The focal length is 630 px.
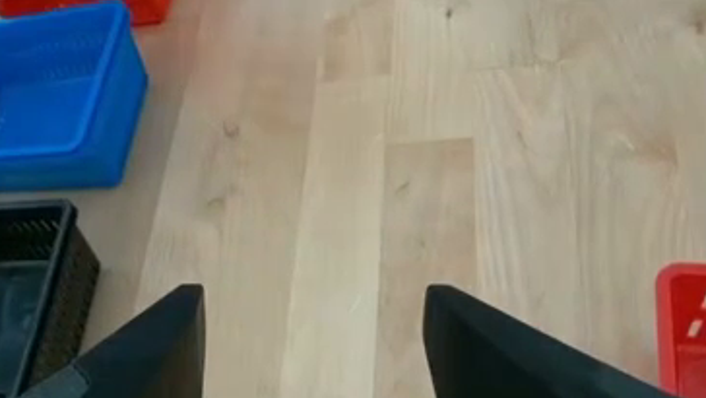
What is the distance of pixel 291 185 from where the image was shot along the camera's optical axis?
14.41 inches

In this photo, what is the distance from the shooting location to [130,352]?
7.5cm

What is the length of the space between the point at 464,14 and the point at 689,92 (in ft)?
0.424

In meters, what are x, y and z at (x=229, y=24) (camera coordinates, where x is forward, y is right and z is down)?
(0.444, -0.089, -0.125)

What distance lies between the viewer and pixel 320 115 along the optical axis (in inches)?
15.20

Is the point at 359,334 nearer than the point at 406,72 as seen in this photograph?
Yes

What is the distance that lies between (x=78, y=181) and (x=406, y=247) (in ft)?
0.691

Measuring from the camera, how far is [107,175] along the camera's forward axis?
0.379 m

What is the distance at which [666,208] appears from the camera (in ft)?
1.033

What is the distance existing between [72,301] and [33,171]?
0.304 feet

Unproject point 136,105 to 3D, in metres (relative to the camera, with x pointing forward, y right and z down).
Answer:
(0.409, -0.146, -0.063)

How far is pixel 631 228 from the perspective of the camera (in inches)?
12.35

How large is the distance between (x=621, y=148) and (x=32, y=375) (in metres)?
0.312

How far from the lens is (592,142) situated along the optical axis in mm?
339

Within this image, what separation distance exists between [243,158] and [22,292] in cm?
16.0

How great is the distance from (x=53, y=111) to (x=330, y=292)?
250 mm

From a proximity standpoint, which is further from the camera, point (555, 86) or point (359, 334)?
point (555, 86)

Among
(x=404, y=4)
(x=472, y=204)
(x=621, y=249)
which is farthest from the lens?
(x=404, y=4)

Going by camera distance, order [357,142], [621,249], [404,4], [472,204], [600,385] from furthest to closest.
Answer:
[404,4]
[357,142]
[472,204]
[621,249]
[600,385]

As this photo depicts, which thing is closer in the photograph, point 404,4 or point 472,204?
point 472,204

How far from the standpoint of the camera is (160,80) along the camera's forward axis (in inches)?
17.05

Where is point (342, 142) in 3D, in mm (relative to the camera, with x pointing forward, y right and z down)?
(373, -8, -33)

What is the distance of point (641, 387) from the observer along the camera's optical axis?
74 millimetres
